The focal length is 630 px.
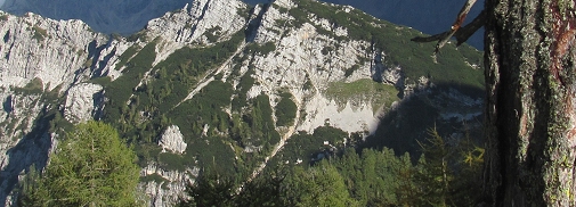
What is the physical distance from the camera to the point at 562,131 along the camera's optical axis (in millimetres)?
10834

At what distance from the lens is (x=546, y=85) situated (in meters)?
11.2

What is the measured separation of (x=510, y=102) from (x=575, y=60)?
133cm

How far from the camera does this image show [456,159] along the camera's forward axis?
115 feet

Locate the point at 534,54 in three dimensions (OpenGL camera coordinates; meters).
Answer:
(4.44, 0.88, -11.46)

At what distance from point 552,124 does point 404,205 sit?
1107 inches

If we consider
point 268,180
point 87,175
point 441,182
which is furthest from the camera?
point 268,180

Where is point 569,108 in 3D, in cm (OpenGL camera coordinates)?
(486, -10, -1092)

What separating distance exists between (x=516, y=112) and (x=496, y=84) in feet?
2.84

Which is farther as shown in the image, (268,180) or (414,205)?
(268,180)

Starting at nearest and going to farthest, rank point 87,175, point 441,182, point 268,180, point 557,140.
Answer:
1. point 557,140
2. point 441,182
3. point 87,175
4. point 268,180

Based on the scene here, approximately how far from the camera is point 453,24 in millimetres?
12436

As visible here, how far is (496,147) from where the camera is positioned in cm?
1234

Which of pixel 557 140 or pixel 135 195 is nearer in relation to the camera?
pixel 557 140

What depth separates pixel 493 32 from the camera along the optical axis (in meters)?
12.4

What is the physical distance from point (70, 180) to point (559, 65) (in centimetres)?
4211

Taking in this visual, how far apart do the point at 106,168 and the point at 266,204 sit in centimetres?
1429

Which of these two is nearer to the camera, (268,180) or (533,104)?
(533,104)

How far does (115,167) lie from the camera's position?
162 ft

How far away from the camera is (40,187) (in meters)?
55.5

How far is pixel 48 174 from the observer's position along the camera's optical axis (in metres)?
50.7

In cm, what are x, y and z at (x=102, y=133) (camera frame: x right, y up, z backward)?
(-1465, -241, -4920)

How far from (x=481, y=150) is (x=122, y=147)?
103 feet
